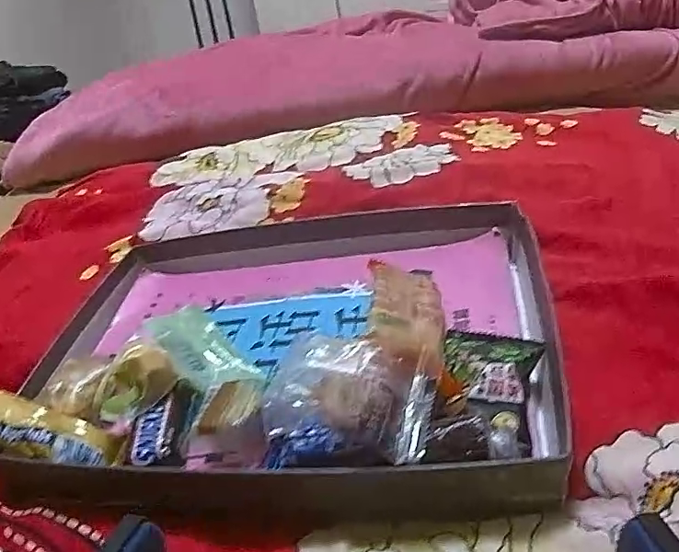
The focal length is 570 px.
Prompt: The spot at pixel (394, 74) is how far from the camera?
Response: 0.726 m.

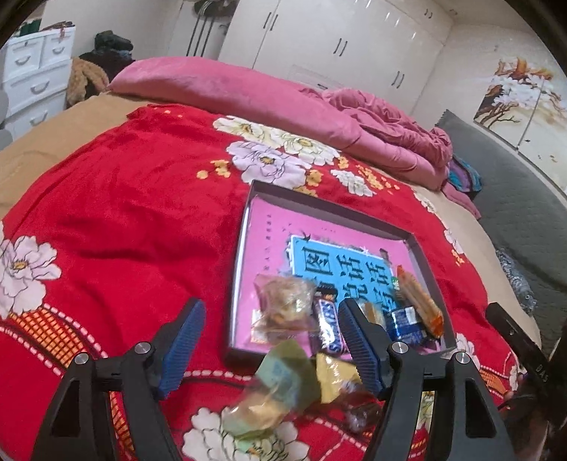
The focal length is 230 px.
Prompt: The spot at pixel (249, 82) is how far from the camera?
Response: 0.567 m.

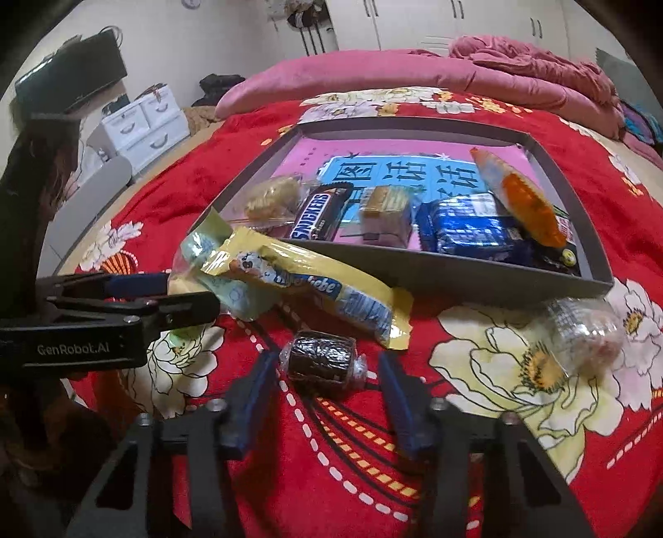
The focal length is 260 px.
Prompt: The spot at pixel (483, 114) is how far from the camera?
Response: 0.253 m.

